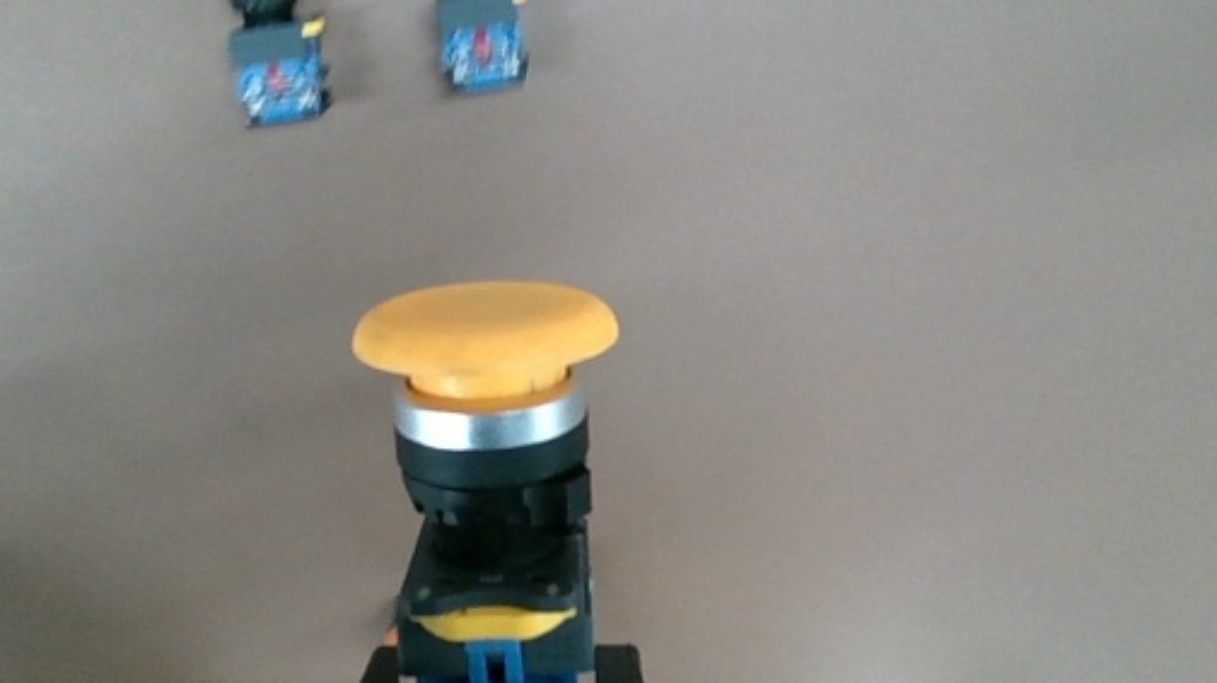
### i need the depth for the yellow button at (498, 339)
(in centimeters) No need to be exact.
13 centimeters

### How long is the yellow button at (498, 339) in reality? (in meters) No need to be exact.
0.04 meters

